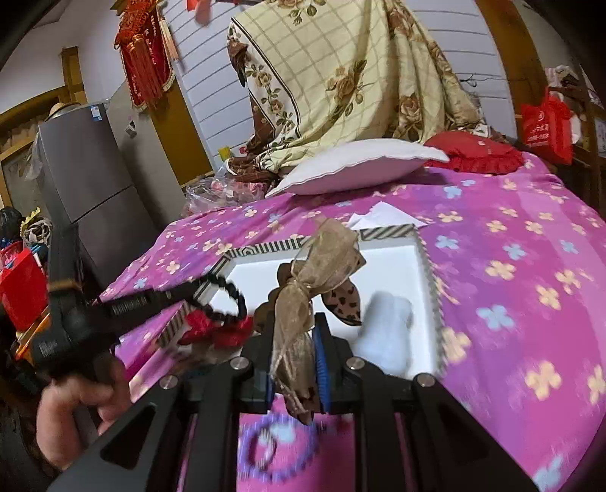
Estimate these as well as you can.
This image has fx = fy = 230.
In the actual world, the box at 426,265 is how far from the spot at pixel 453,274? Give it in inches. approximately 2.1 inches
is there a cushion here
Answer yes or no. yes
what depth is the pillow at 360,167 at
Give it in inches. approximately 18.3 inches
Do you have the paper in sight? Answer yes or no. yes
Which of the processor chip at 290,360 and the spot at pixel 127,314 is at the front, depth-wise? processor chip not found
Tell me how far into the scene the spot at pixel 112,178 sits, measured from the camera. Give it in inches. approximately 43.3 inches
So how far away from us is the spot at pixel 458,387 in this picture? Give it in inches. approximately 5.3 inches
